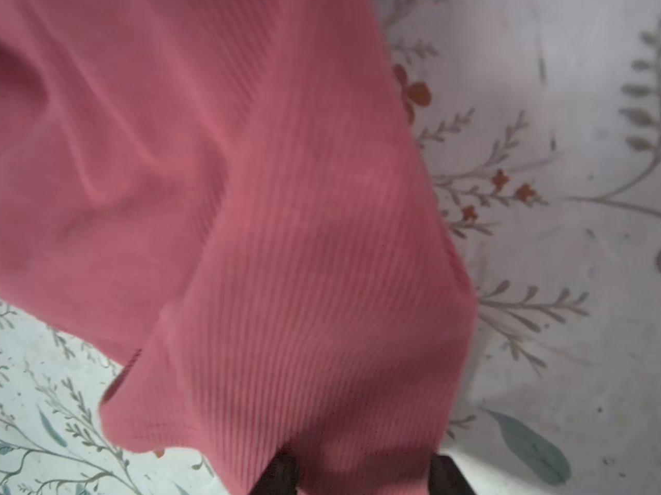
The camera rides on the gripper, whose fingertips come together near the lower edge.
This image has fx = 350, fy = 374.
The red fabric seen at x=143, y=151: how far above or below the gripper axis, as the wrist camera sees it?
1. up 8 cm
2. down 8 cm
1. up 8 cm
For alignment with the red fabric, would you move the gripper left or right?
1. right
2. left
2. left
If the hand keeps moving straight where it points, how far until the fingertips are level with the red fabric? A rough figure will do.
3 cm.
